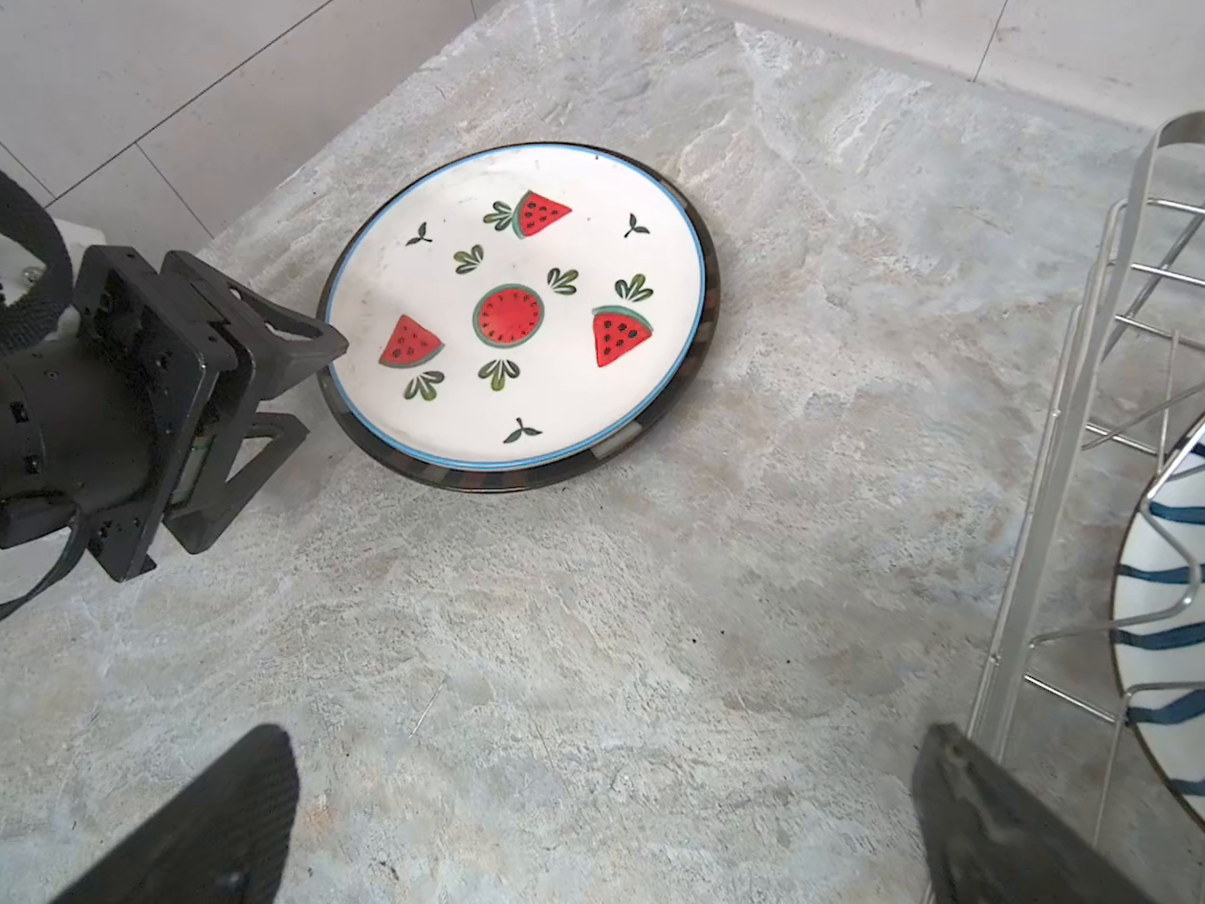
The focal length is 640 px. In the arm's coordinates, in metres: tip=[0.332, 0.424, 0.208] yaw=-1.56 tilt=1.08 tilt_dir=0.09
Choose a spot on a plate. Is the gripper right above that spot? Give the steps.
Plate: pixel (521, 293)
Spot straight below the gripper: (648, 829)
Error right in the image: about -0.055 m
Error up in the image: about 0.232 m
Image right, in the arm's axes = (cos(yaw), sin(yaw)) = (cos(-1.56), sin(-1.56)) = (0.011, -1.000)
Image up, in the arm's axes = (-sin(yaw), cos(yaw)) = (1.000, 0.011)
Move = error right * image right + error up * image up = -0.055 * (0.011, -1.000) + 0.232 * (1.000, 0.011) = (0.231, 0.058) m
New position = tip + move = (0.332, 0.424) + (0.231, 0.058) = (0.563, 0.482) m
Length of the move = sqrt(0.231^2 + 0.058^2) = 0.238 m
Lined up (within 0.02 m)? 0.238 >= 0.02, so no
